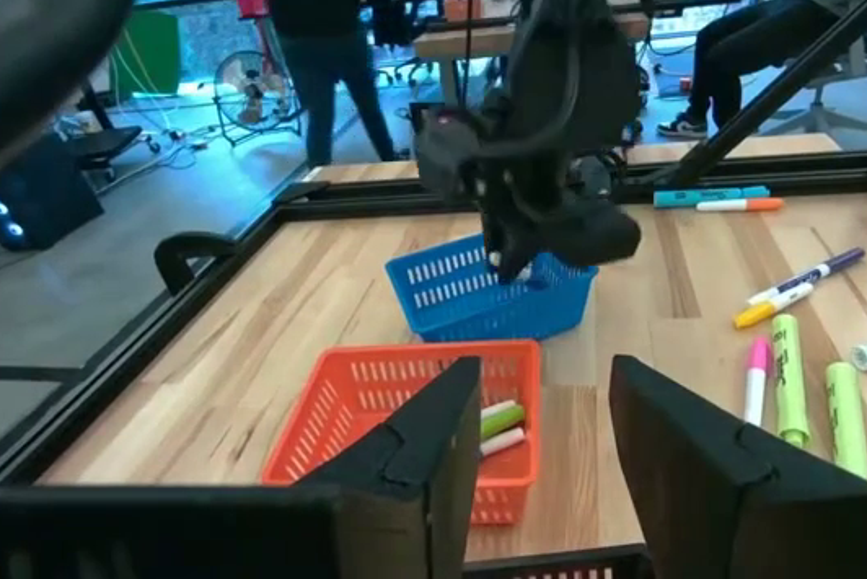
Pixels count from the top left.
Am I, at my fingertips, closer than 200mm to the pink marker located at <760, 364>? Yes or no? No.
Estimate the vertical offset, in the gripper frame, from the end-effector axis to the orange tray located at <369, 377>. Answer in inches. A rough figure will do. Down: 5in.
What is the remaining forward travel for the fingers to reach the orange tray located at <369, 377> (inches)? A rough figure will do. Roughly 9in.
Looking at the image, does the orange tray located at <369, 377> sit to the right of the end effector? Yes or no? No.
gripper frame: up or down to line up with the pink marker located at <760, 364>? Down.
